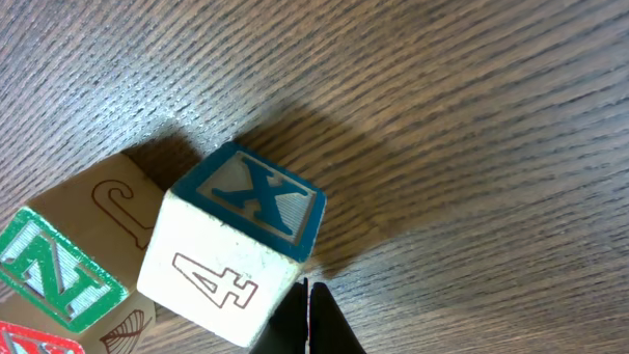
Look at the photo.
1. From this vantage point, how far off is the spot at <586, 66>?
approx. 0.067 metres
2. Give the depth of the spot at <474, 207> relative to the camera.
approx. 0.085 metres
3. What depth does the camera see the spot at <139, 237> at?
approx. 0.084 metres
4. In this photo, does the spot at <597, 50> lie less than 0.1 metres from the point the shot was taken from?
yes
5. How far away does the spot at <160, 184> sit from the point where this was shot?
approx. 0.098 metres
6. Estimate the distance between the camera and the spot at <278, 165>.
approx. 0.088 metres
